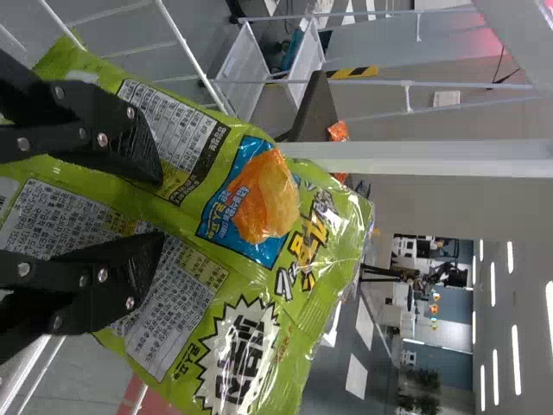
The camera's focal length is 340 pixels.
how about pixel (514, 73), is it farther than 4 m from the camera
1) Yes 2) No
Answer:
2
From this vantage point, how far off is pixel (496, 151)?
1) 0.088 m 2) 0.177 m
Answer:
2
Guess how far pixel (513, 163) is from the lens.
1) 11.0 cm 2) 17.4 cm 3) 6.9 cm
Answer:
2
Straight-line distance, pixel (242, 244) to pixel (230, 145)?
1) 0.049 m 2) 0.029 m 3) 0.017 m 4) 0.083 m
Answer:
1
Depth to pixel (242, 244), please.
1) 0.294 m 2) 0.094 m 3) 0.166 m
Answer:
3
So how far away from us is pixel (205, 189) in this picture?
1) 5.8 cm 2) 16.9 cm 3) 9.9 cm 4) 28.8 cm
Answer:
2
